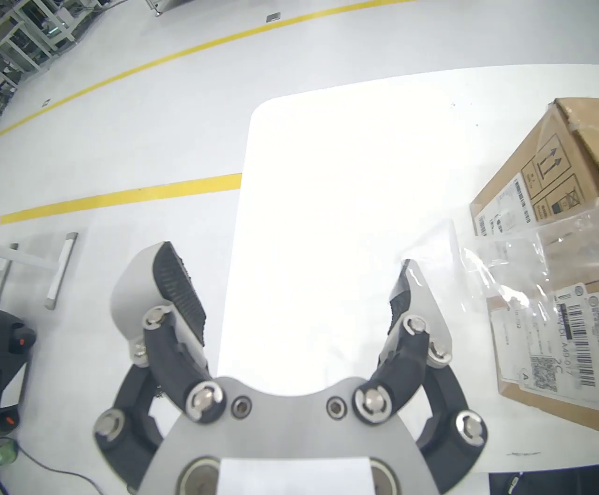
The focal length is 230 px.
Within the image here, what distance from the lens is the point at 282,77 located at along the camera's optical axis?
1415 millimetres

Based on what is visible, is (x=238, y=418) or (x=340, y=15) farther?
(x=340, y=15)

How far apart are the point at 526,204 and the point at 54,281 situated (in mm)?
1975

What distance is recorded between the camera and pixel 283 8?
173.1 cm

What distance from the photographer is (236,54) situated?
1632 mm

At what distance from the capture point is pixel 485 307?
254 mm

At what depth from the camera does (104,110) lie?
181.4cm

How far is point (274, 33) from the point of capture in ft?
5.303

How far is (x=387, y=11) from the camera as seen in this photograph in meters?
1.444

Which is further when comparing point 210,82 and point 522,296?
point 210,82

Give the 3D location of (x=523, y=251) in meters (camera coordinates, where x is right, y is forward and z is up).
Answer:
(0.217, 0.194, -0.001)

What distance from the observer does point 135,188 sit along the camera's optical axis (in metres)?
1.372

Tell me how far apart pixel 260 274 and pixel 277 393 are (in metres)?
0.157

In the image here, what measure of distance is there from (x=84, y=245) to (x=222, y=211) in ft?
3.130

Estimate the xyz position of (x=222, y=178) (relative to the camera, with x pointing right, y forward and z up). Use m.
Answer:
(-0.374, 1.227, 0.400)

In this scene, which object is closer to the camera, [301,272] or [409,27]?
[301,272]

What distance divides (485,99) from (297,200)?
0.354 metres
